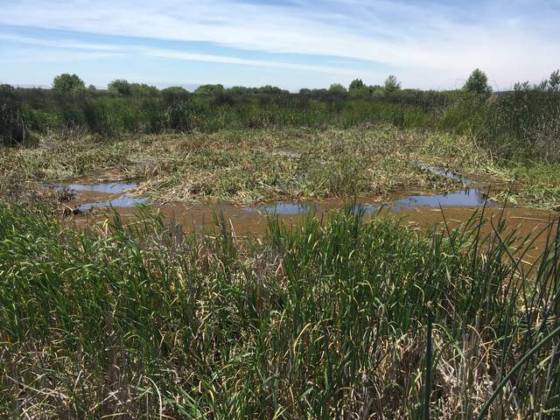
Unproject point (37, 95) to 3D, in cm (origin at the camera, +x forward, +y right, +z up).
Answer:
(1670, -932, 438)

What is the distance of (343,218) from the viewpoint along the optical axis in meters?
3.17

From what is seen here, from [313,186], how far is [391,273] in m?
5.08

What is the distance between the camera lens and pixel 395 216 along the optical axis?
5.18 meters

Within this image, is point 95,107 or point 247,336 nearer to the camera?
point 247,336

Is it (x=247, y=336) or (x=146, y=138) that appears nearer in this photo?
(x=247, y=336)

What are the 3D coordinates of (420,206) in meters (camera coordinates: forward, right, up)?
(6.94, 2.24, 0.06)

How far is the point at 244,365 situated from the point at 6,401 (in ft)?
3.82

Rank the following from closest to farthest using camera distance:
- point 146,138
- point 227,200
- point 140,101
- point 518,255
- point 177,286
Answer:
1. point 177,286
2. point 518,255
3. point 227,200
4. point 146,138
5. point 140,101

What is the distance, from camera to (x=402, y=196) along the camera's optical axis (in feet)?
24.5

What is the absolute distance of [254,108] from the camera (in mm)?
16047

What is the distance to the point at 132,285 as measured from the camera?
8.36 ft

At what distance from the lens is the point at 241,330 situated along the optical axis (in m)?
2.55

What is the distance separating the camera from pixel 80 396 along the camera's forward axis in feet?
6.84

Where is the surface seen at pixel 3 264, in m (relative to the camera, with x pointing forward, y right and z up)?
(2.82, -1.80, -0.35)

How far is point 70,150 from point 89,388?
32.5ft

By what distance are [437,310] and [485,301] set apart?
0.27m

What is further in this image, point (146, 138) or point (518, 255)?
point (146, 138)

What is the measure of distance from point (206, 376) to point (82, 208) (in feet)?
18.2

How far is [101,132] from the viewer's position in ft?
43.4

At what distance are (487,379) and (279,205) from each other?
17.4 feet

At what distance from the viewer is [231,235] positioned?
330 cm

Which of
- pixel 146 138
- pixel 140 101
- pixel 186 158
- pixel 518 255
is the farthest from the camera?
pixel 140 101
